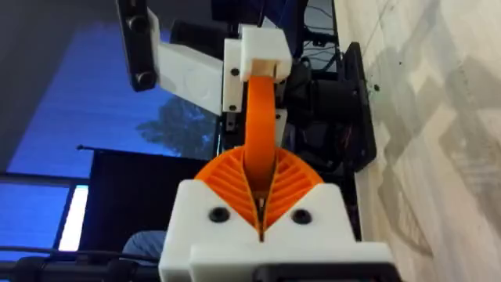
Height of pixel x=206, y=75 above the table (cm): 21.9
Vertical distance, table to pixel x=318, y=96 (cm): 7.1
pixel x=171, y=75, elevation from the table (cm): 26.0
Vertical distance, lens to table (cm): 18.6
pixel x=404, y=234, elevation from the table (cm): 0.0
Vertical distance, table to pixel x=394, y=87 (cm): 0.0
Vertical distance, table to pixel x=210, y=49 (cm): 22.0
